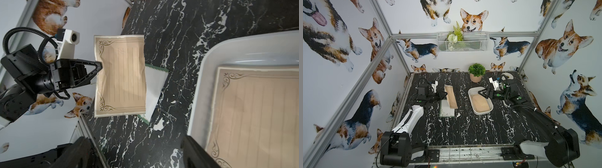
How much more must the gripper move forward for its fingers to be level with the tan ruled stationery paper at (266, 117), in inches?
3.5 inches
Does the end effector need a leftward or rightward shift to align with the tan ruled stationery paper at (266, 117)?
Right
